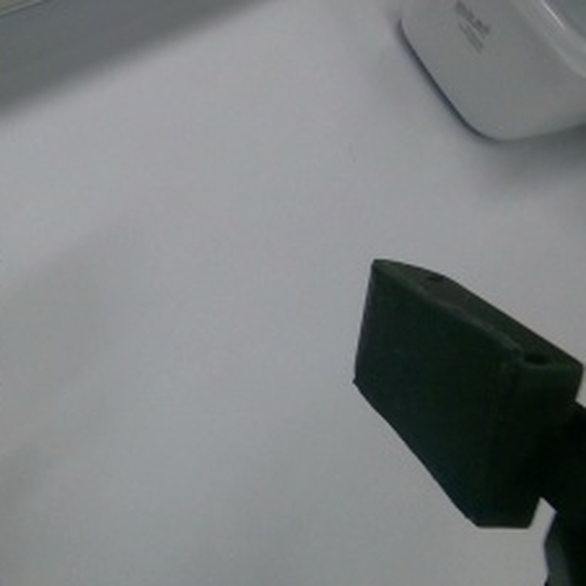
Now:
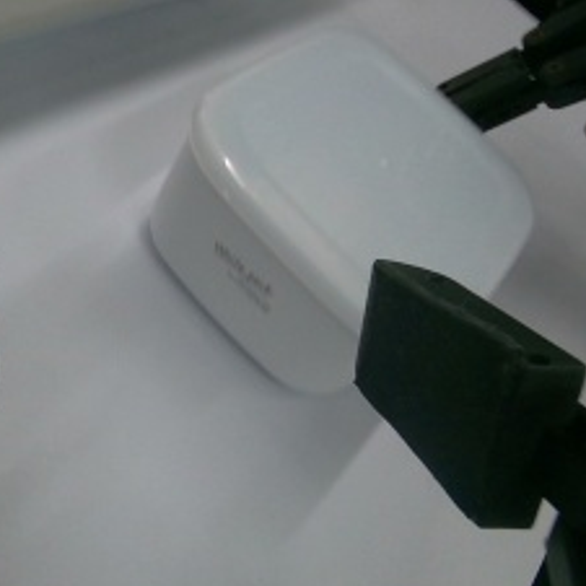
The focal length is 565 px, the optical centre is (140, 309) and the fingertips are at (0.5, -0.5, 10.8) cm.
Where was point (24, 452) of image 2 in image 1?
[27, 445]
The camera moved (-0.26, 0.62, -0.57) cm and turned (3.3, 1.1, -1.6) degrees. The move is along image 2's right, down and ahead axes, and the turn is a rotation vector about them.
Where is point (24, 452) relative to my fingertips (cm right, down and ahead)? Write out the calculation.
Same point in image 1: (27, 445)
Lens distortion: small
Without the rotation = (27, 445) rotated by (-3.3, -1.1, 1.6) degrees = (10, 477)
Disparity in y = 477 - 452 = 25 px
Pixels from centre = 477 - 309 = 168 px
Depth = (focal length * move down - pixels from centre * move ahead) / disparity = (565 * 0.62 - 168 * (-0.57)) / 25 = (350.3 - (-95.76)) / 25 = 446.06 / 25 = 17.8 cm
Right of the camera = (x - centre x) * depth / focal length = (24 - 140) * 17.8 / 565 = -3.7 cm
Down from the camera = (y - centre y) * depth / focal length = (452 - 309) * 17.8 / 565 = 4.5 cm
From the fingertips = (right, down, depth) - fingertips = (-3.7, 4.5, 17.8) - (0.5, -0.5, 10.8) = (-4.2, 5.0, 7.0) cm
Is that point where the fingertips would close? no
